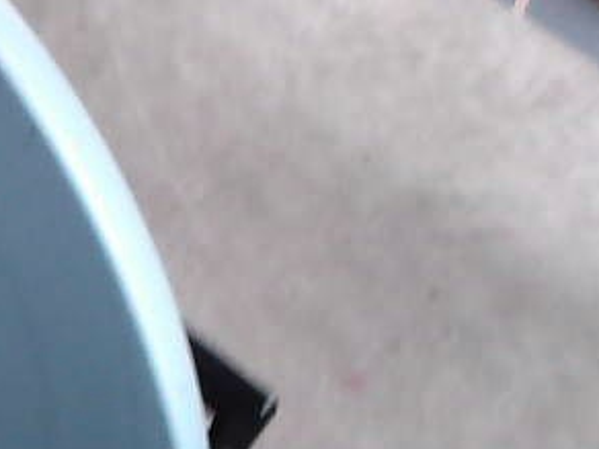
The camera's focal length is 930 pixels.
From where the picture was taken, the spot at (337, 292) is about 46.9 centimetres away.
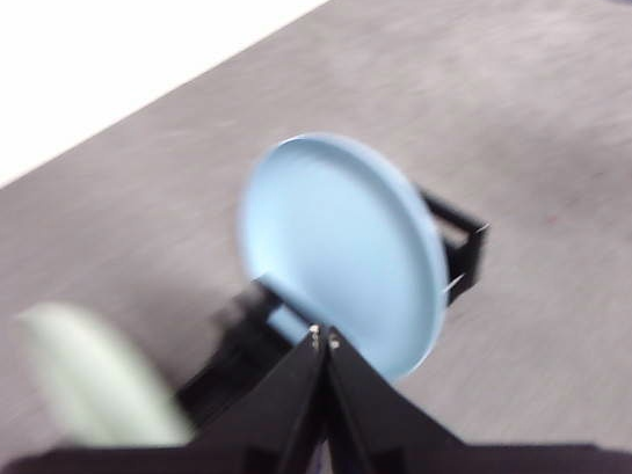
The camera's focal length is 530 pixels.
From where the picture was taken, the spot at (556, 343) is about 45.6 centimetres away.
